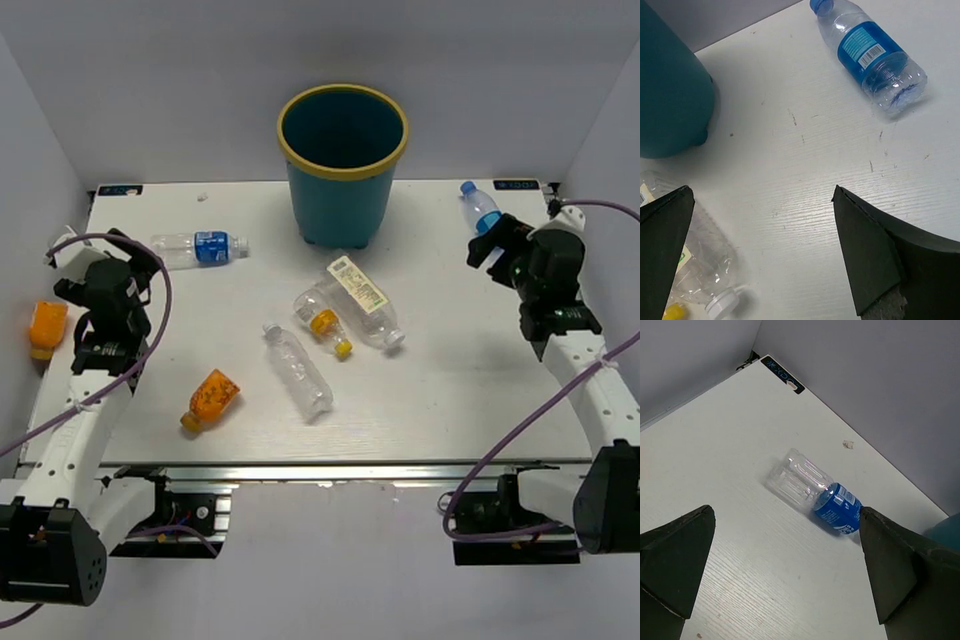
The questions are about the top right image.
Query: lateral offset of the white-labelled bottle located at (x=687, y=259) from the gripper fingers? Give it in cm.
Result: left 13.0 cm
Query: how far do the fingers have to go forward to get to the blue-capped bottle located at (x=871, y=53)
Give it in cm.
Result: approx. 21.7 cm
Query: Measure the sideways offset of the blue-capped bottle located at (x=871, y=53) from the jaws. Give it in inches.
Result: right 4.8 in
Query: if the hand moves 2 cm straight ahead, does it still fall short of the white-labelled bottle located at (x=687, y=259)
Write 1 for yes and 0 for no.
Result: 1
